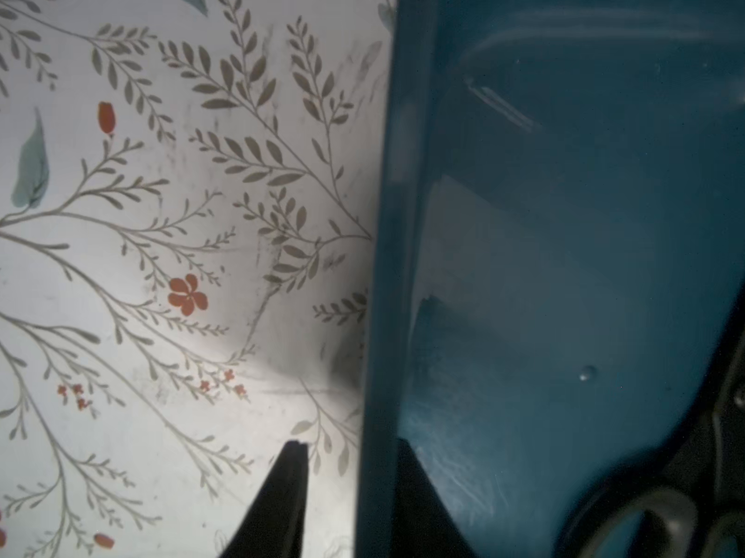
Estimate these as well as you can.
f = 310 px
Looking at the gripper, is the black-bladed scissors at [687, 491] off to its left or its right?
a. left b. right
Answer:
b
